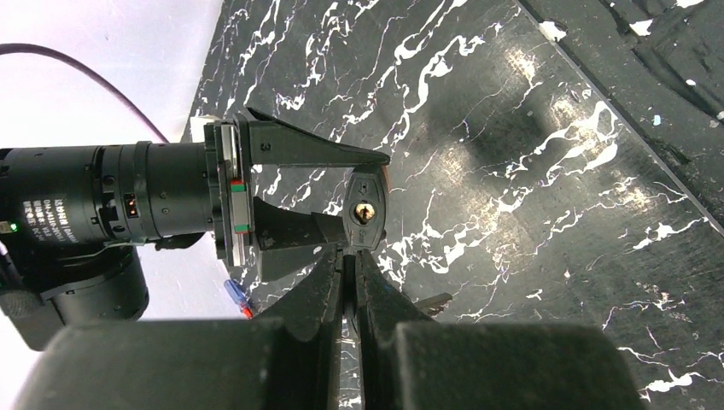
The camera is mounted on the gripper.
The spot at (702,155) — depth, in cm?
Close to 23.2 centimeters.
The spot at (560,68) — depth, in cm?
Close to 27.6 centimeters.
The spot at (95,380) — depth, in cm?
Close to 3.1 centimeters.
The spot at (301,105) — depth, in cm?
Close to 50.1 centimeters.
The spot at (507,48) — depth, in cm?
Close to 29.9 centimeters.
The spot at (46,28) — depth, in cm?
Close to 52.4 centimeters.
